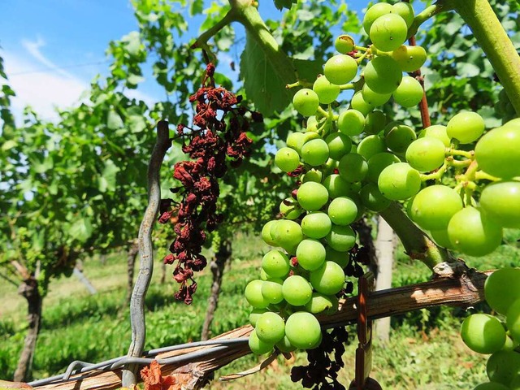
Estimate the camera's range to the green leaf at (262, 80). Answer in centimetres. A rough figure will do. Roughly 31 centimetres from the viewpoint.
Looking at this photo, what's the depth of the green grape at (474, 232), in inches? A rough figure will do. It's 6 inches away.
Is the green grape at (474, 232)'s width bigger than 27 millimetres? No.
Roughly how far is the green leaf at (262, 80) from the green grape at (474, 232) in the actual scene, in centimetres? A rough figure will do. Roughly 18 centimetres in a straight line.
